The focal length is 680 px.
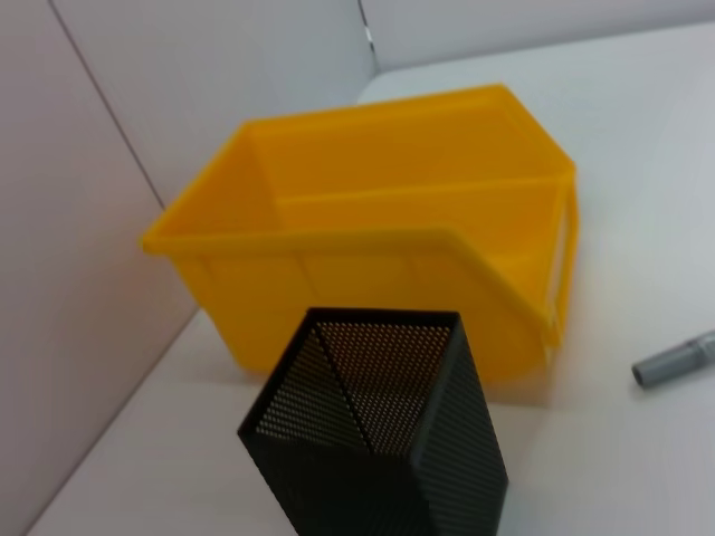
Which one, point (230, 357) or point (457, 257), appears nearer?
point (457, 257)

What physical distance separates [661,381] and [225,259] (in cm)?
23.4

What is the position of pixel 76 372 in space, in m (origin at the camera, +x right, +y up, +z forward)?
(-0.171, -0.064, 0.431)

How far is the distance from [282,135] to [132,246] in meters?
0.128

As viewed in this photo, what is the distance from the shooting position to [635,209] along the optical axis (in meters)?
0.463

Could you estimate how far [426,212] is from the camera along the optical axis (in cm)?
45.4

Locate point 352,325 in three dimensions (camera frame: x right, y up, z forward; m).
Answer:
(0.001, -0.024, 0.297)

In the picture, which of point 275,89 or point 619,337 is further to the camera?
point 275,89

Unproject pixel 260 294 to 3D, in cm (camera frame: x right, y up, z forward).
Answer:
(-5.0, -1.3, 38.1)

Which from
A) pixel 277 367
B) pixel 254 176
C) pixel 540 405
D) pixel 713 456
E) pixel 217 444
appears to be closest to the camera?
pixel 277 367

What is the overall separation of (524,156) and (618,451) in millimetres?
177

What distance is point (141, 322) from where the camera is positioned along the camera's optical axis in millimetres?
477

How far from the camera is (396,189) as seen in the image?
1.481ft

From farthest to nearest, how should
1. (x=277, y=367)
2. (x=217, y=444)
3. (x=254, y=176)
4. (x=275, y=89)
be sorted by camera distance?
(x=275, y=89) > (x=254, y=176) > (x=217, y=444) > (x=277, y=367)

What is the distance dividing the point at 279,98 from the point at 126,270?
0.238m

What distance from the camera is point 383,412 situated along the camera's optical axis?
0.326 meters

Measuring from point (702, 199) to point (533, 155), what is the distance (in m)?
0.131

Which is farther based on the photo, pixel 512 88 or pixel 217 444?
pixel 512 88

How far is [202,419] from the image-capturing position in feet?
1.408

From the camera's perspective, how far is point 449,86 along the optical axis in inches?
27.78

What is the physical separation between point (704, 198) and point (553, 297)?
17.5 centimetres

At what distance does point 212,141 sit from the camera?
54.1cm

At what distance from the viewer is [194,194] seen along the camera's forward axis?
1.348 feet
